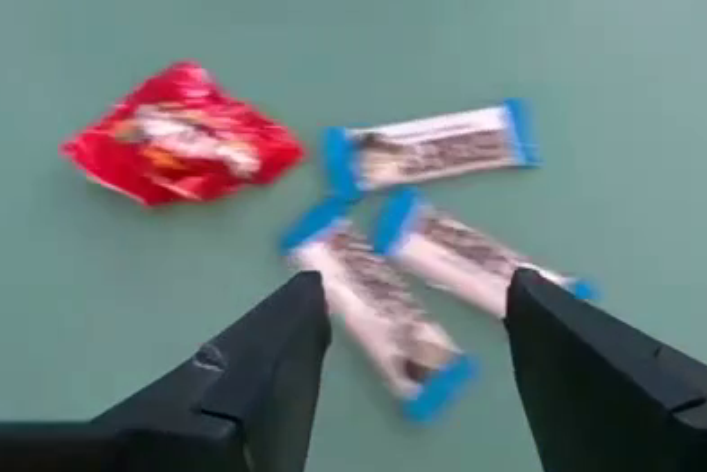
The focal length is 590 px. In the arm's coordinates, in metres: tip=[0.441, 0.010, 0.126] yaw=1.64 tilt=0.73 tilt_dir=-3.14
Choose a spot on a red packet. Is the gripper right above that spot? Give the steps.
Red packet: at (182, 134)
Where the gripper would land: (379, 373)
Error right in the picture ≈ -0.084 m
Error up in the picture ≈ 0.094 m
Picture right, in the arm's axes = (cos(yaw), sin(yaw)) = (cos(1.64), sin(1.64)) = (-0.069, 0.998)
Picture up, in the arm's axes = (-sin(yaw), cos(yaw)) = (-0.998, -0.069)
Move = error right × picture right + error up × picture up = -0.084 × (-0.069, 0.998) + 0.094 × (-0.998, -0.069) = (-0.088, -0.090) m
New position = tip + move = (0.441, 0.010) + (-0.088, -0.090) = (0.353, -0.080) m
Distance to move = √((-0.088)² + (-0.090)²) = 0.126 m
Lined up (within 0.02 m)? 0.126 ≥ 0.02, so no
